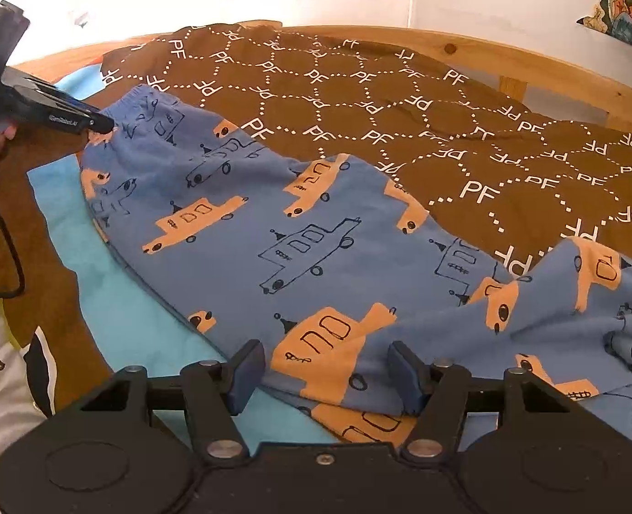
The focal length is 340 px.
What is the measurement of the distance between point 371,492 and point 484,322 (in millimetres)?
129

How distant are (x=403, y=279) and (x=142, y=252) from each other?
0.600 ft

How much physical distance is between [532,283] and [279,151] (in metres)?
0.274

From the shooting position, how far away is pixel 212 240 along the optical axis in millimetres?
243

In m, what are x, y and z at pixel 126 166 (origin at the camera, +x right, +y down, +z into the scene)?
(-0.180, -0.087, 0.282)

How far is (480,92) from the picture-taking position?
421 millimetres

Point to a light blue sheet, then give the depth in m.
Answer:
[148, 318], 0.182 m

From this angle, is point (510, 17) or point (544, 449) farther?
point (510, 17)

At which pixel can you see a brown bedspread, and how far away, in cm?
[413, 104], 40.8 cm

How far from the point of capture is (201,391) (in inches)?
3.06

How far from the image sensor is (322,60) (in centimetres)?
46.5

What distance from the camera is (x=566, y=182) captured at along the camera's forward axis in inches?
9.88

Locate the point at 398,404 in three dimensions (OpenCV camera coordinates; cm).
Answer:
(3.4, 6.1, 13.1)

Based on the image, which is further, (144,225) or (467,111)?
(467,111)

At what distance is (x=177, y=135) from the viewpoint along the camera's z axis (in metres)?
0.315

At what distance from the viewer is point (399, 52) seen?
47.7 cm

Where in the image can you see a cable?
(7, 237)

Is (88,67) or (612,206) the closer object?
(612,206)

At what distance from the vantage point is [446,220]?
0.258 meters

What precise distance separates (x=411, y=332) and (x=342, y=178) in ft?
0.571
